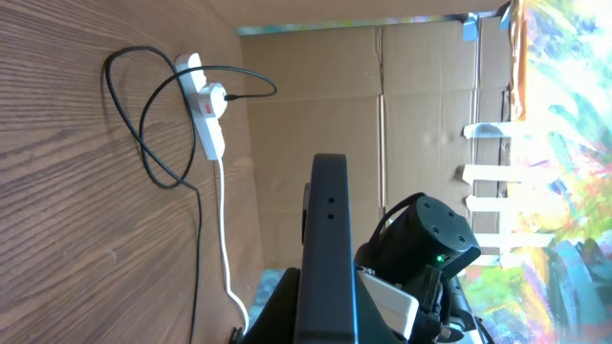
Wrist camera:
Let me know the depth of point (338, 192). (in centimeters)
10.2 cm

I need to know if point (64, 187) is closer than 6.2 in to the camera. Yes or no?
no

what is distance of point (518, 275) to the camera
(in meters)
1.138 m

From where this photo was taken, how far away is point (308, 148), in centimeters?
106.3 cm

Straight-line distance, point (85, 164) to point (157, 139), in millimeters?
145 mm

